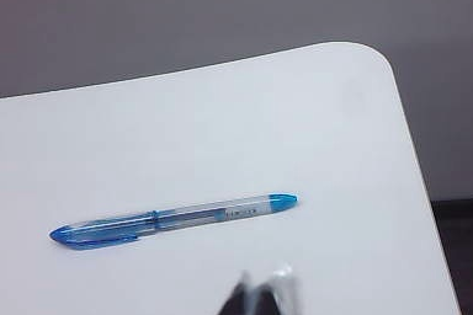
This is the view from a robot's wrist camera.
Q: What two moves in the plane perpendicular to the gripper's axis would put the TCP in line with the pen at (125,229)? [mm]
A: left: 105 mm, down: 183 mm
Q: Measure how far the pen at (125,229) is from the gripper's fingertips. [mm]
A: approx. 283 mm
